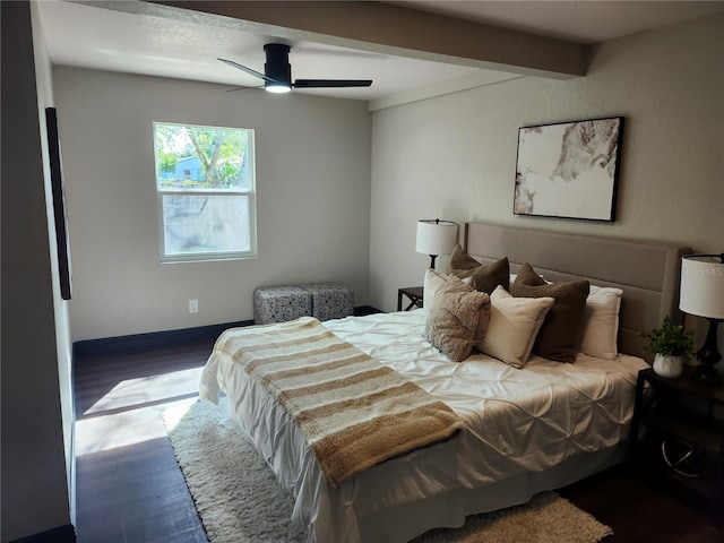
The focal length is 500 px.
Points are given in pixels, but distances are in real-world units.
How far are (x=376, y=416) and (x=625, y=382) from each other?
1.44 meters

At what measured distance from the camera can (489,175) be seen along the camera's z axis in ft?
13.2

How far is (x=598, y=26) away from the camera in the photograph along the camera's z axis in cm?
278

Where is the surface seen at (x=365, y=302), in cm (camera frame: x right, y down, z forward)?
(5, 37, 586)

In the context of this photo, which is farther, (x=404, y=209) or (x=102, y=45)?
(x=404, y=209)

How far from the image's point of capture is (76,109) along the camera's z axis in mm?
4078

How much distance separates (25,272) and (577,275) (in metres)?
3.01

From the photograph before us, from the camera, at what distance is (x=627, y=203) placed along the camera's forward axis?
302 centimetres

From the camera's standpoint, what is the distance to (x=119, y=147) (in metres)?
4.28

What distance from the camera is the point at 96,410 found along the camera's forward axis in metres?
3.37

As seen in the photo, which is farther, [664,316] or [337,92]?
[337,92]

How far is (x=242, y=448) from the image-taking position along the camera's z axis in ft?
9.46

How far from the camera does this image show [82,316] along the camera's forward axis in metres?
4.34

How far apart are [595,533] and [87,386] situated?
11.5 ft

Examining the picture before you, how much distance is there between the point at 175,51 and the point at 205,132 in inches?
50.2

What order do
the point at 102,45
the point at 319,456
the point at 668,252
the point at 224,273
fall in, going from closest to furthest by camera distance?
the point at 319,456 < the point at 668,252 < the point at 102,45 < the point at 224,273

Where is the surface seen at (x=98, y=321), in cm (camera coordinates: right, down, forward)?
(-234, 45, 441)

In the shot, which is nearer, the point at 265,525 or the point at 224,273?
the point at 265,525

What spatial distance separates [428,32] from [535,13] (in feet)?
1.83

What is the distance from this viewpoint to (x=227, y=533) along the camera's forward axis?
7.23 ft

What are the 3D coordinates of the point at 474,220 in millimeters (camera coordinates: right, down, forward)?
(950, -435, 4188)

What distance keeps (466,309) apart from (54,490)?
84.7 inches

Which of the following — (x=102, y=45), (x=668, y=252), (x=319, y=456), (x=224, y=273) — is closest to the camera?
(x=319, y=456)
